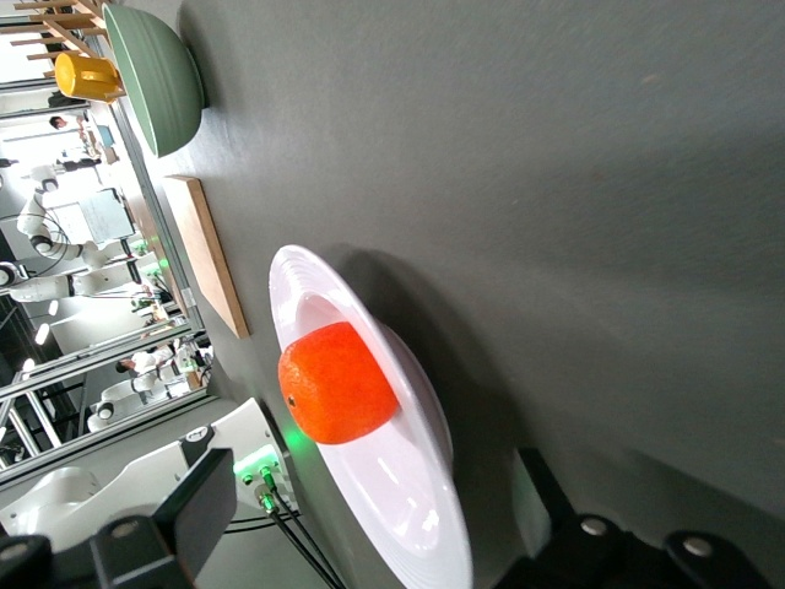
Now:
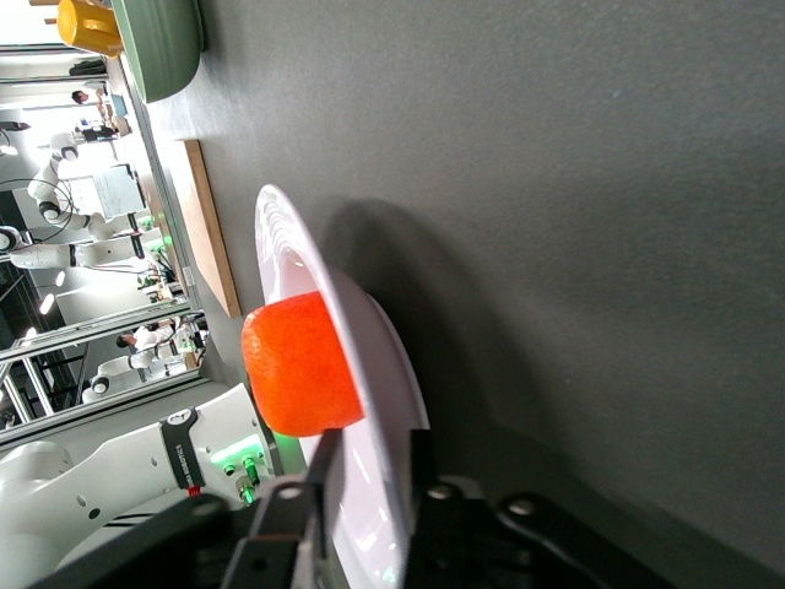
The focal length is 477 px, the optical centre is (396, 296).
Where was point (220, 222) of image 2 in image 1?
[224, 253]
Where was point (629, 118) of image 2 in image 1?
[524, 215]
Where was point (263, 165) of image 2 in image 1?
[267, 209]
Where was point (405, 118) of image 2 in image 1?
[385, 192]
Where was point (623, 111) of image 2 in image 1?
[521, 210]
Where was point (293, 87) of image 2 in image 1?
[293, 154]
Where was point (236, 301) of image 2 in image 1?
[243, 322]
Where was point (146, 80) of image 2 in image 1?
[158, 139]
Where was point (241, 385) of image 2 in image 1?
[251, 400]
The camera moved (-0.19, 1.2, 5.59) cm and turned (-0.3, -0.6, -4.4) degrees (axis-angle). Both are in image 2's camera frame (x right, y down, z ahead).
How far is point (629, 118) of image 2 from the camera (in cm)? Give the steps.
Same point in image 1: (524, 215)
Lens distortion: small
With the camera's turn undone = (524, 215) rotated by (0.3, 0.6, 4.4) degrees = (535, 222)
Shift in y = 222 - 118 = 104 px
Pixels from centre = 222 - 296 = -74 px
Depth = (focal length * move down - pixels from centre * move ahead) / shift = (477 * 1.2 - (-74) * 5.59) / 104 = (572.4 - (-413.66)) / 104 = 986.06 / 104 = 9.5 cm
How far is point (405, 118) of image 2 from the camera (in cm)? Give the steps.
Same point in image 1: (385, 192)
Lens distortion: small
With the camera's turn undone = (385, 192) rotated by (0.3, 0.6, 4.4) degrees = (398, 189)
Shift in y = 189 - 118 = 71 px
Pixels from centre = 189 - 296 = -107 px
Depth = (focal length * move down - pixels from centre * move ahead) / shift = (477 * 1.2 - (-107) * 5.59) / 71 = (572.4 - (-598.13)) / 71 = 1170.53 / 71 = 16.5 cm
